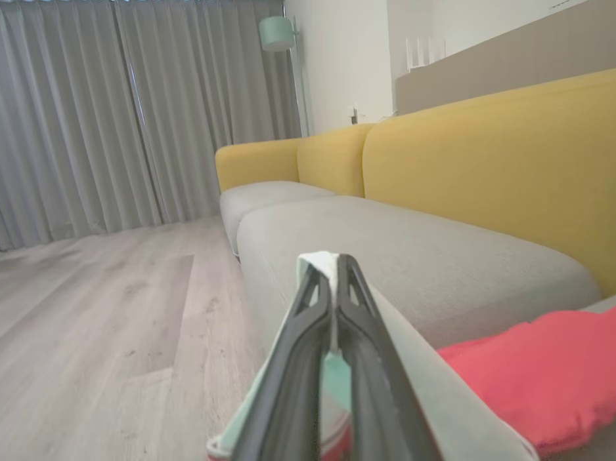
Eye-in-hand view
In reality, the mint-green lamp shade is 0.3 m wide.
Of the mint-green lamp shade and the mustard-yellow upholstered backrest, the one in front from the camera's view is the mustard-yellow upholstered backrest.
